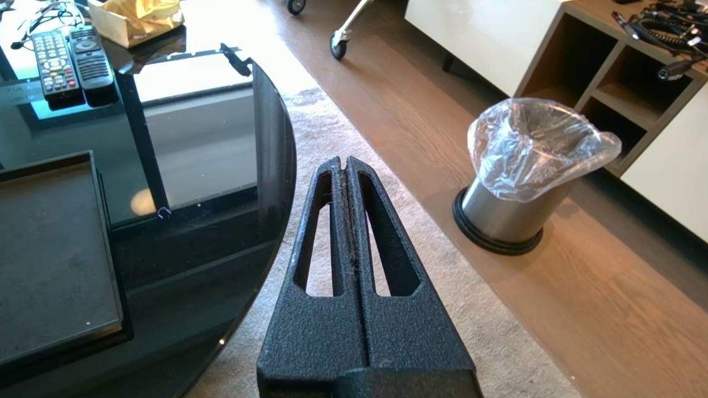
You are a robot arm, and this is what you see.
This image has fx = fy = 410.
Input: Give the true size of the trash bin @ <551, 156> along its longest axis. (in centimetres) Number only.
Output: 37.4
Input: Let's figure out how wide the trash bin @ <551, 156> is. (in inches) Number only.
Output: 10.4
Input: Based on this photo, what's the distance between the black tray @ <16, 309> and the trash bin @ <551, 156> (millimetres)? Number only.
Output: 878
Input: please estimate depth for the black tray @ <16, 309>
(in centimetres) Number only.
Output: 37.4
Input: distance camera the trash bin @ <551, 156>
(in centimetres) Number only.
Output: 79.6
